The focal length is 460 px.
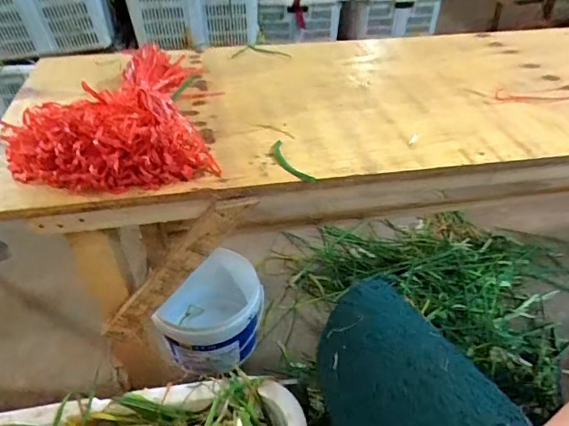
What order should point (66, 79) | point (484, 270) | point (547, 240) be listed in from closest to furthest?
point (66, 79), point (484, 270), point (547, 240)

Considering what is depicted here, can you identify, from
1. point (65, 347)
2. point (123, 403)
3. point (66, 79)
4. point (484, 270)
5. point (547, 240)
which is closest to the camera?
point (123, 403)

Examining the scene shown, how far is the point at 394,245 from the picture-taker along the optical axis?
137.3cm

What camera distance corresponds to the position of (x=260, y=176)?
21.04 inches

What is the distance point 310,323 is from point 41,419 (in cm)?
68.9

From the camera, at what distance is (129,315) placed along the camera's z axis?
637mm

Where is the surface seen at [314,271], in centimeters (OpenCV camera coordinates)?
(8.4, 16.5, 129.6)

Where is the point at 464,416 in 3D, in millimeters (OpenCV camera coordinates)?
(176, 200, 444)

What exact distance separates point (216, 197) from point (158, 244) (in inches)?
22.13

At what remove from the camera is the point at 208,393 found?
1.938 ft

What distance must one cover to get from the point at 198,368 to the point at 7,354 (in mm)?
472

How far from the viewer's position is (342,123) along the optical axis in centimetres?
65.6

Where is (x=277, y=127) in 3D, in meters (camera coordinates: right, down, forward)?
(-0.009, -0.118, 0.635)

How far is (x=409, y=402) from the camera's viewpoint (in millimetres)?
456

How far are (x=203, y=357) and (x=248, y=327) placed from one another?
11.4 centimetres

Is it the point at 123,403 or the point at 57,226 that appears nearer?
the point at 57,226

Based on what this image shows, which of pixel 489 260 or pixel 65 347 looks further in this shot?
pixel 489 260

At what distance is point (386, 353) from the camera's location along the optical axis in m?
0.488

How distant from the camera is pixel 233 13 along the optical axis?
1747mm

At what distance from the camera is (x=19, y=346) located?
1104mm

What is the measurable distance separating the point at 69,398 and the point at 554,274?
52.60 inches

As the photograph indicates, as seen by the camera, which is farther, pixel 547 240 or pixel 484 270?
pixel 547 240

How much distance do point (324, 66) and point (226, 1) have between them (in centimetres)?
106.9
